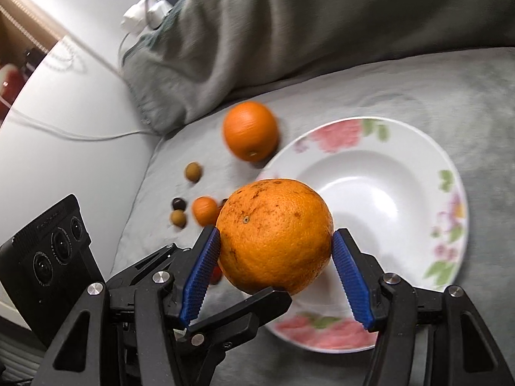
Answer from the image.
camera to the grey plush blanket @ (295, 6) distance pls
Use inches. roughly 8.1 inches
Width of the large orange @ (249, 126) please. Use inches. roughly 2.4 inches
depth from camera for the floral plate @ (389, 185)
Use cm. roughly 16.4 centimeters
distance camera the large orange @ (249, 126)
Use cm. roughly 24.0 centimeters
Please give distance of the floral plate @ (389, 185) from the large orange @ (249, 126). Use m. roughly 0.148 meters
